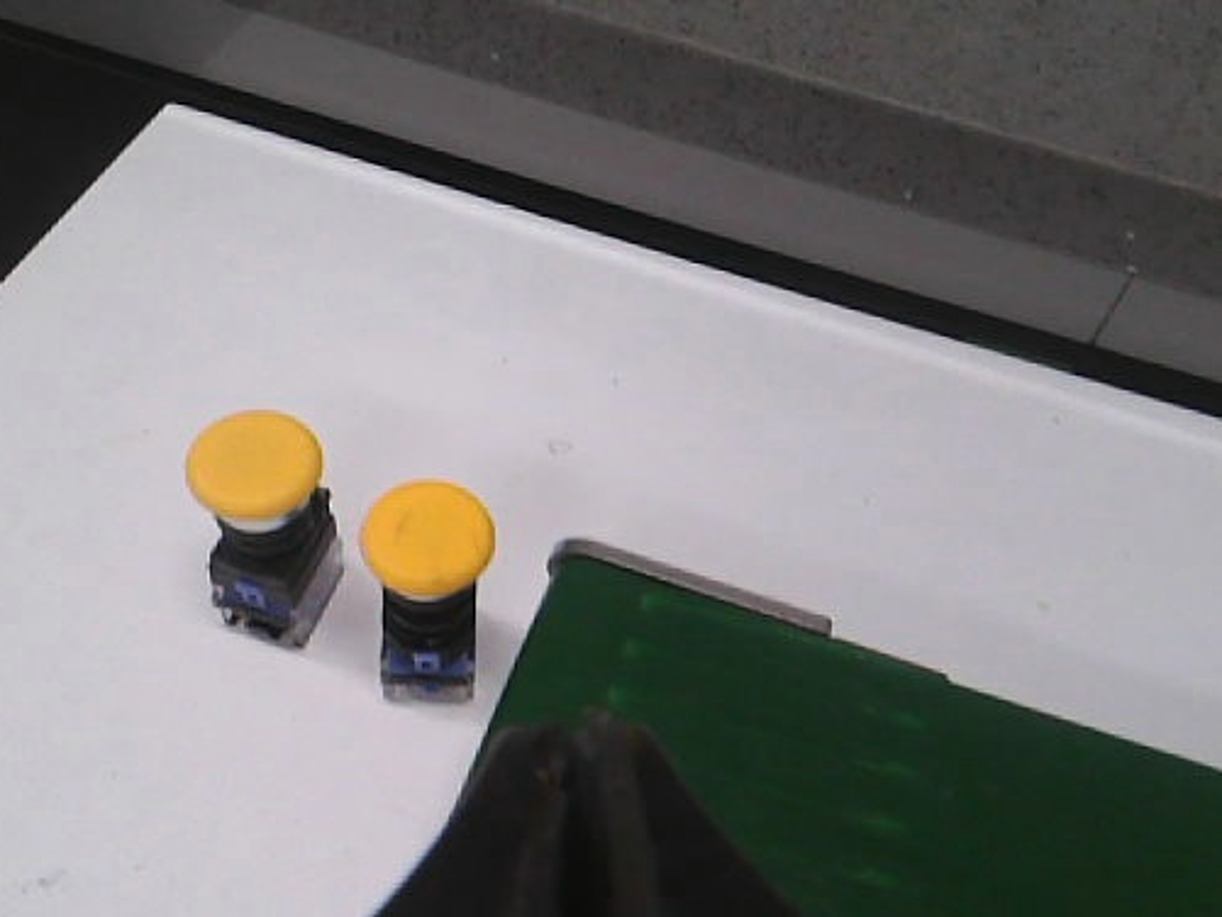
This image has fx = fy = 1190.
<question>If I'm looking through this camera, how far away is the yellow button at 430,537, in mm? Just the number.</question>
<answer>335</answer>
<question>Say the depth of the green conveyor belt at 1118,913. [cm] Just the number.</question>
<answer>29.3</answer>
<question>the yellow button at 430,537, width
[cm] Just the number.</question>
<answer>3.7</answer>
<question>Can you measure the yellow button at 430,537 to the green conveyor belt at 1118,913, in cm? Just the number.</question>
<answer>19.9</answer>
